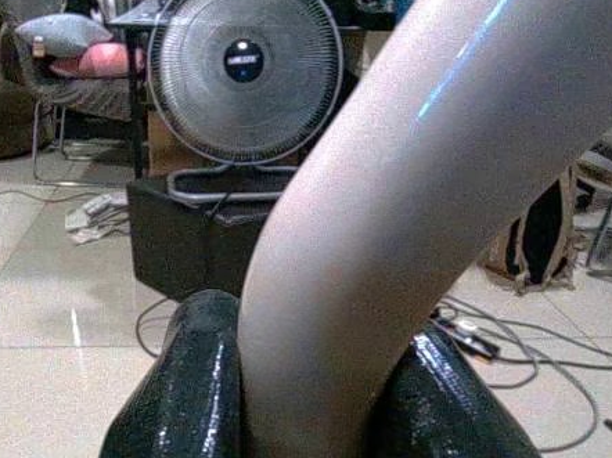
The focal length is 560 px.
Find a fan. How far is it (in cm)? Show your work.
Location: (243, 62)
Endpoints: (150, 85), (341, 77)
Size in pixels = sqrt((341 - 150)**2 + (85 - 77)**2) = 191 px
Real size ~ 42.4 cm
Distance from the camera = focal length * real size / size in pixels = 560 * 42.4 / 191 = 124.3 cm
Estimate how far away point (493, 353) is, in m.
1.302
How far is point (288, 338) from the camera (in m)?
0.065
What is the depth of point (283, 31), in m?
1.216
